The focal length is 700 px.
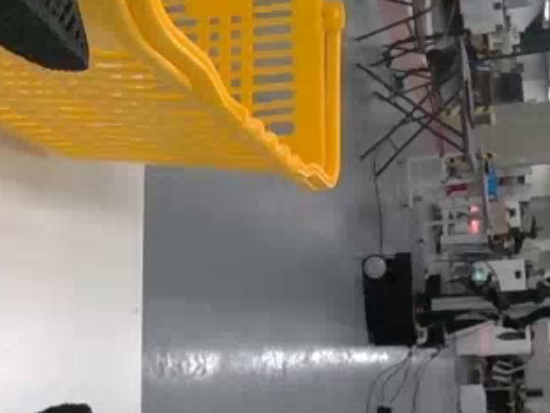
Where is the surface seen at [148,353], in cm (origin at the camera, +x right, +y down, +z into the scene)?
(-34.2, 41.0, 196.5)

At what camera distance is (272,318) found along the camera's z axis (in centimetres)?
289.4

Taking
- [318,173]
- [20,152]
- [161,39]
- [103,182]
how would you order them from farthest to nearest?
[103,182]
[20,152]
[318,173]
[161,39]

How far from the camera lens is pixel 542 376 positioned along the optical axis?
7.644 meters

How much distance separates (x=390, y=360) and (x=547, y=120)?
374.0cm

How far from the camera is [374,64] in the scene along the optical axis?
521.3 cm

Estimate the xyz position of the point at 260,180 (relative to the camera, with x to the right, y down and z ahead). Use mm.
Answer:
(-53, -103, 2904)

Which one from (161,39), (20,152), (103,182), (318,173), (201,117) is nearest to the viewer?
(161,39)

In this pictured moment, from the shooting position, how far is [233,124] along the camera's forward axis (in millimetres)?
320

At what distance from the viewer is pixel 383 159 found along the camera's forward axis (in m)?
5.323

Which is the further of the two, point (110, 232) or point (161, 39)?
point (110, 232)

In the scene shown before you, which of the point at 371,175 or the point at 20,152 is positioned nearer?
the point at 20,152

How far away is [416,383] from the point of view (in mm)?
5961

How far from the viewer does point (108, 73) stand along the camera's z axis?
1.017 ft

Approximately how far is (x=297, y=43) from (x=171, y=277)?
1698mm

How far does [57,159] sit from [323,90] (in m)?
0.189

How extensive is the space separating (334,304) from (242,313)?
1.263m

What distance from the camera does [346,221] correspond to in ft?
13.804

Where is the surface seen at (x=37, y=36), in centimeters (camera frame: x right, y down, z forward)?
(-5.5, -4.0, 17.3)

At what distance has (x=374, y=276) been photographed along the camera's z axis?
4426mm

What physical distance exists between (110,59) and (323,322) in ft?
11.067

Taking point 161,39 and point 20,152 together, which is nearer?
point 161,39

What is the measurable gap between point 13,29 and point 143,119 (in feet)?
0.675
